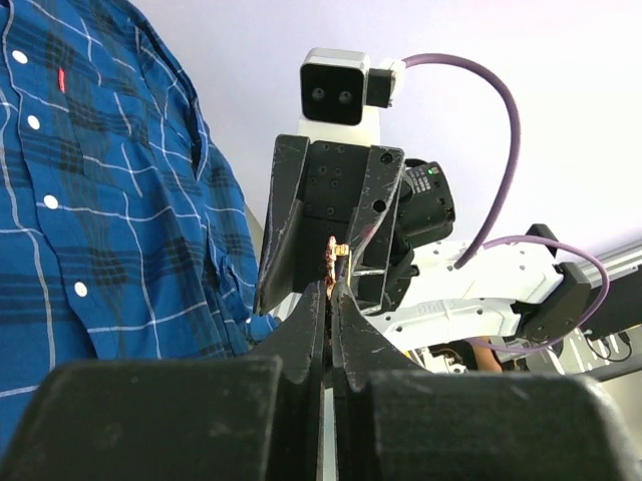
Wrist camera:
Work out which of the spot at pixel <363, 330> and the shirt located at <101, 200> is closer to the camera.
Looks like the spot at pixel <363, 330>.
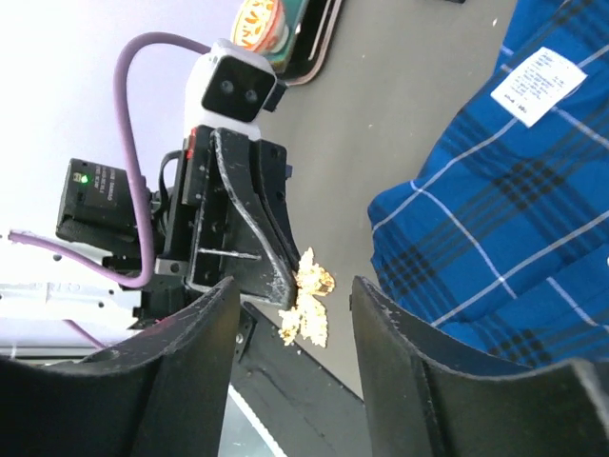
Work out which of the brooch located at <309, 295> and the spot at pixel <412, 48> is closer to the camera.
Looks like the brooch located at <309, 295>.
